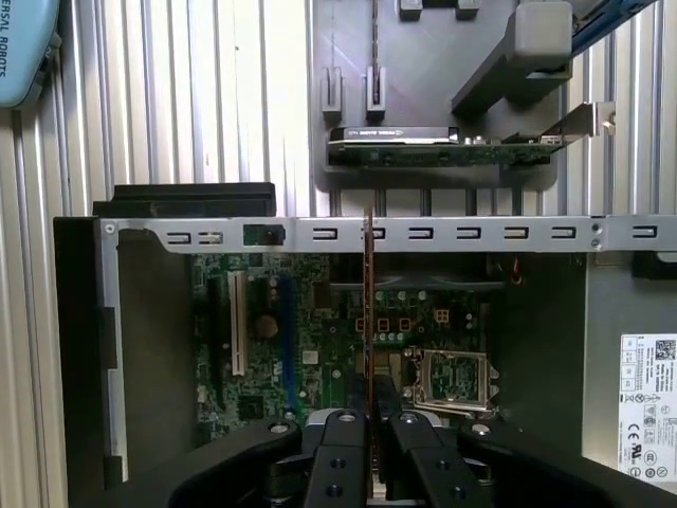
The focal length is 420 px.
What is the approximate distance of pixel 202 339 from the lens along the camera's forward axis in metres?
0.358

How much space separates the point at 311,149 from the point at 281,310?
14.0 cm

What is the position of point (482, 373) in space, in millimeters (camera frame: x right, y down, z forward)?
(116, 92, 336)

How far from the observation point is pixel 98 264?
200 mm

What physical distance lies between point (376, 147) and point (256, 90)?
138mm

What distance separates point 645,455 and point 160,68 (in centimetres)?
43.3

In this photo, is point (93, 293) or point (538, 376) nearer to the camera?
point (93, 293)

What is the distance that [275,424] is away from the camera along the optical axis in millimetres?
111

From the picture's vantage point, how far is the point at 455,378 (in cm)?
35.7

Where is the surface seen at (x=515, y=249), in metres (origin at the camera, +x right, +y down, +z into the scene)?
(0.082, -0.004, 0.193)

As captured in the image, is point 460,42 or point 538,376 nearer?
point 538,376

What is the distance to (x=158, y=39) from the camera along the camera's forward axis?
35.4 centimetres

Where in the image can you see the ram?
[367,297]

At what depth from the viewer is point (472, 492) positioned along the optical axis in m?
0.079

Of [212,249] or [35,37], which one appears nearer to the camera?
[212,249]

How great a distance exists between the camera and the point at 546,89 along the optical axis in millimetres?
328

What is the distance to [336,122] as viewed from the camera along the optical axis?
352mm

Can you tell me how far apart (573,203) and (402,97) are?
175 mm
